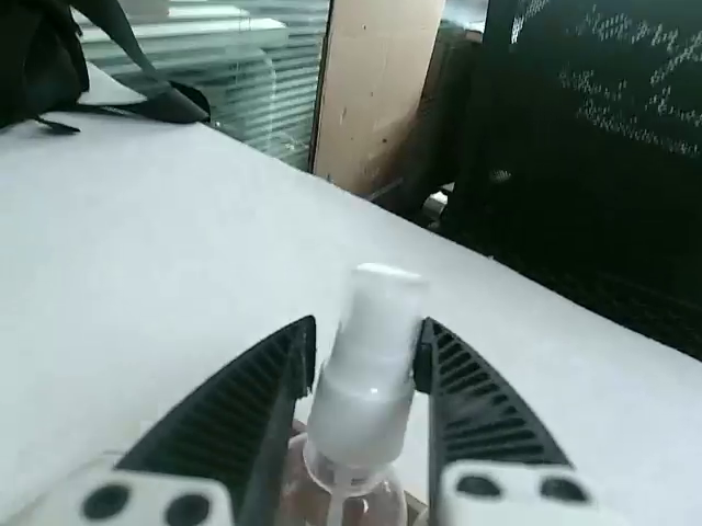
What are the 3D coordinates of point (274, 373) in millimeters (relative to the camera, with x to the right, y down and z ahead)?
(-19, 25, 111)

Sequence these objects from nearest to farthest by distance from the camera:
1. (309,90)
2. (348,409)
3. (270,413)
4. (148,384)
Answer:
(270,413) → (348,409) → (148,384) → (309,90)

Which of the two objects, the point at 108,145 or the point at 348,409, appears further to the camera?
the point at 108,145

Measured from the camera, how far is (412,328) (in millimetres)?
130

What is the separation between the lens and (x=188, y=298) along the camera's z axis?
30.8cm

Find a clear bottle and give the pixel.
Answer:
[353,482]

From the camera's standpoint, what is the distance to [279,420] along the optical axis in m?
0.104

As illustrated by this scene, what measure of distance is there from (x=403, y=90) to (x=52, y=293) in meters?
1.065

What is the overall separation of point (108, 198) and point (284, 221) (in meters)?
0.136

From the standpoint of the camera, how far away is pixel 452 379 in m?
0.110

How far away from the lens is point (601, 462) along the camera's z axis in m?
0.265

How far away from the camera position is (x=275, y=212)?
0.411m

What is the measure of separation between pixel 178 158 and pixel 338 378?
389 millimetres

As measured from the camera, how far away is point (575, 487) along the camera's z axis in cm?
7.9

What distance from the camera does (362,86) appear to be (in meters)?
1.064

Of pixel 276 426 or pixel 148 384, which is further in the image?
pixel 148 384

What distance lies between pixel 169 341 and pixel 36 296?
8.5 cm

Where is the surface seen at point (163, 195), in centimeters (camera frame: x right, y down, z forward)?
(-16.1, -5.5, 40.3)
